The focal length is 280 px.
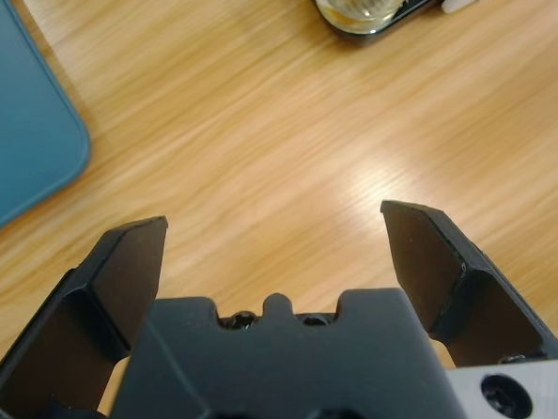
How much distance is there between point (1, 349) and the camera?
219mm

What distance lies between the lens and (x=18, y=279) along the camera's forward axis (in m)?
0.222

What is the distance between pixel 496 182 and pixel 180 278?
0.283 m

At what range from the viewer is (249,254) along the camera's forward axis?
0.763ft

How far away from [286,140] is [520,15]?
23.6 centimetres

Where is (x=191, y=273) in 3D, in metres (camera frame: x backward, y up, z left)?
(-0.229, -0.054, 0.074)

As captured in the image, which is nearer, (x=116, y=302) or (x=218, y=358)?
(x=218, y=358)

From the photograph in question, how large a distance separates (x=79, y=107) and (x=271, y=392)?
0.886ft

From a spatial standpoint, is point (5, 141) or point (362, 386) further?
point (5, 141)

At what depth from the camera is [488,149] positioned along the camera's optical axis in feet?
0.805

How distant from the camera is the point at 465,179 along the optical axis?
24.4 cm

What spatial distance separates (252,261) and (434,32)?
0.246 meters

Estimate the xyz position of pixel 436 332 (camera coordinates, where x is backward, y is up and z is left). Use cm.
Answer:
(-8.4, -3.8, -4.9)

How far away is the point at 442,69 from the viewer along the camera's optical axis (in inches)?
9.61

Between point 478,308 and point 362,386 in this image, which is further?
point 478,308

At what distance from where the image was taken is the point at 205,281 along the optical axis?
0.229 metres

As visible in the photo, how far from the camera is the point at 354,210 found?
23.8 centimetres

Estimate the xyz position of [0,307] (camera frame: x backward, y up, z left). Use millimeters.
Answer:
(-221, -82, 234)

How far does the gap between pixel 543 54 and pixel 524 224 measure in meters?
0.151

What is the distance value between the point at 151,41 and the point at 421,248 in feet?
0.826

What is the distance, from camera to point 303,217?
23.6cm

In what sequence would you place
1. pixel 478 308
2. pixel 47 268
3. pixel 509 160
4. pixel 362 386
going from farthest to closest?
1. pixel 509 160
2. pixel 47 268
3. pixel 478 308
4. pixel 362 386

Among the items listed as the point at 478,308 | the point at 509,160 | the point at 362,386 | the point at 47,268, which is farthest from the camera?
the point at 509,160
